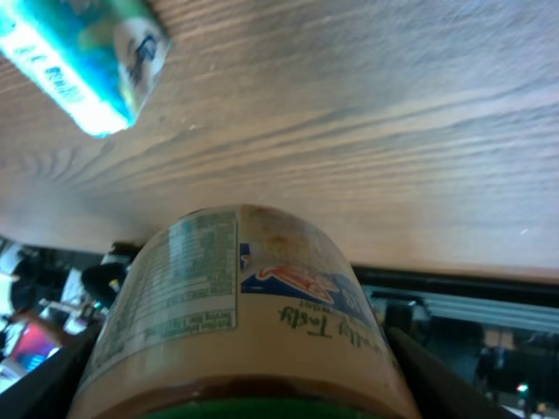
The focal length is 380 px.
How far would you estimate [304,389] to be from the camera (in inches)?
2.14

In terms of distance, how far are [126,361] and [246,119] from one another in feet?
0.529

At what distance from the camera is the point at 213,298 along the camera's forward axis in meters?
0.068

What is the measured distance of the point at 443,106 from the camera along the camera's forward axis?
0.536 feet

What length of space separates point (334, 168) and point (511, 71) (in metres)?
0.102

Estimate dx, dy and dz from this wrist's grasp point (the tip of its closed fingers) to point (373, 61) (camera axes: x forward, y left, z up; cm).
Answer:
(5.7, -4.3, 9.3)

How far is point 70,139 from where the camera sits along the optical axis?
28.1 centimetres

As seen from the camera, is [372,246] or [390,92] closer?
[390,92]

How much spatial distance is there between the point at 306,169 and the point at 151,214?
0.712ft

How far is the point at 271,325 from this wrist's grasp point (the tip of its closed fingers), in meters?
0.036

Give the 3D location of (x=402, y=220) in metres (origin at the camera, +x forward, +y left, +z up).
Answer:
(0.259, -0.082, -0.007)

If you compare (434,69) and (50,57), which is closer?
(50,57)

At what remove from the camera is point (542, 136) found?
16.5cm

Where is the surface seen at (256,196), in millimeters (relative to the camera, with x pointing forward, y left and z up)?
(285, 18, 10)

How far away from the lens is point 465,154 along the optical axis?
0.609 ft

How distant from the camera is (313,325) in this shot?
2.56 inches

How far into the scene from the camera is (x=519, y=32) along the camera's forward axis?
12.8 cm

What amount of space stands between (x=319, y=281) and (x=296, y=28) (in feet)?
0.361

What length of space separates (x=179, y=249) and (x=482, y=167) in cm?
16.5

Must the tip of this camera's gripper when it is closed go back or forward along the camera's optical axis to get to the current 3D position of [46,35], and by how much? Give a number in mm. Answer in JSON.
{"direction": "forward", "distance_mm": 18}

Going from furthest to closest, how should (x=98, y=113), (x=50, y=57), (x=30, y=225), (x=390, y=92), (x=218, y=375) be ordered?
(x=30, y=225) > (x=390, y=92) > (x=98, y=113) > (x=50, y=57) > (x=218, y=375)

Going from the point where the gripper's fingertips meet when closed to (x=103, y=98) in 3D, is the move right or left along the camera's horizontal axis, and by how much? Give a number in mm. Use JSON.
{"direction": "left", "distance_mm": 58}

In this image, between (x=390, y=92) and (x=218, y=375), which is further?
(x=390, y=92)

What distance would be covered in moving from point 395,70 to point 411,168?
0.067 meters

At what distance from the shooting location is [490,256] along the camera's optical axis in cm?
27.2

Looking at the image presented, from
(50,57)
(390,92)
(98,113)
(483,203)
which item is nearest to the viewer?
(50,57)

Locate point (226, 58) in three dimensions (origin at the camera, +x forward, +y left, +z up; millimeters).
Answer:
(169, 24, 68)
